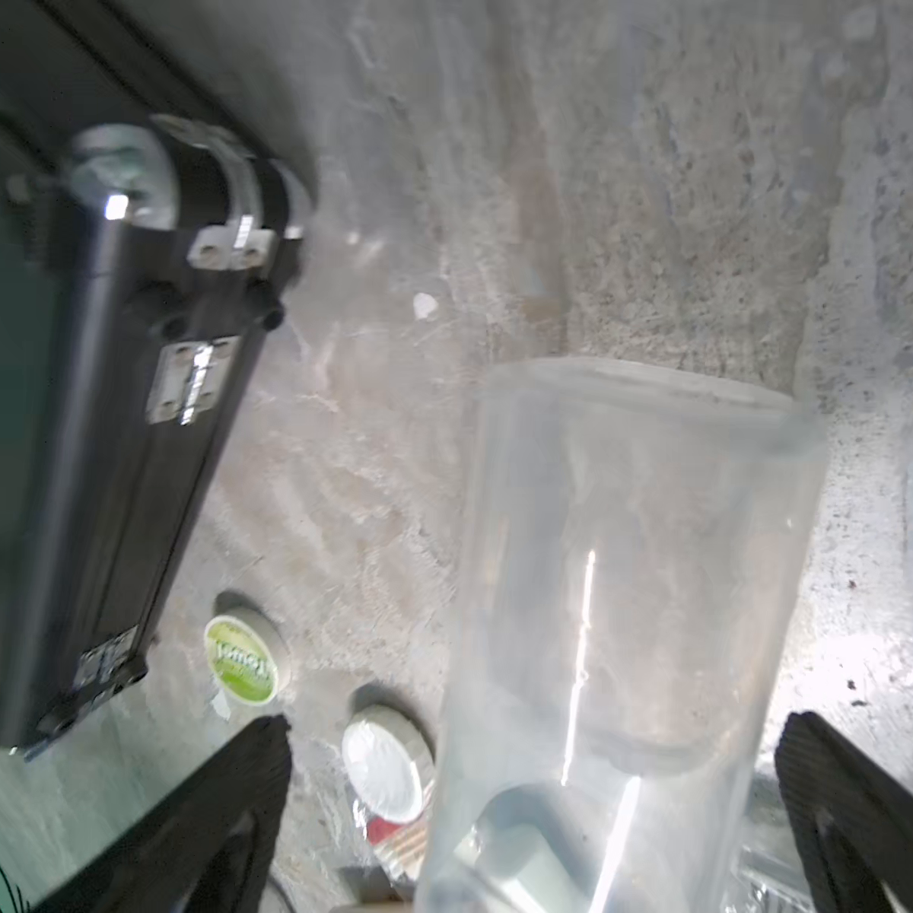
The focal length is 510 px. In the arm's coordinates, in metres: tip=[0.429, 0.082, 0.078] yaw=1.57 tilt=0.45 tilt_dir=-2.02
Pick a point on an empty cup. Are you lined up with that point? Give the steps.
Empty cup: at (625, 593)
Spot straight below the gripper: (617, 571)
Offset right in the image ≈ 0.002 m
Offset up in the image ≈ -0.006 m
Image right, in the arm's axes = (cos(yaw), sin(yaw)) = (cos(1.57), sin(1.57)) = (0.001, 1.000)
Image up, in the arm's axes = (-sin(yaw), cos(yaw)) = (-1.000, 0.001)
Move = offset right × image right + offset up × image up = 0.002 × (0.001, 1.000) + (-0.006) × (-1.000, 0.001) = (0.006, 0.002) m
New position = tip + move = (0.429, 0.082) + (0.006, 0.002) = (0.435, 0.084) m
Length of the move = √(0.006² + 0.002²) = 0.006 m
Lined up (within 0.02 m)? 0.006 < 0.02, so yes
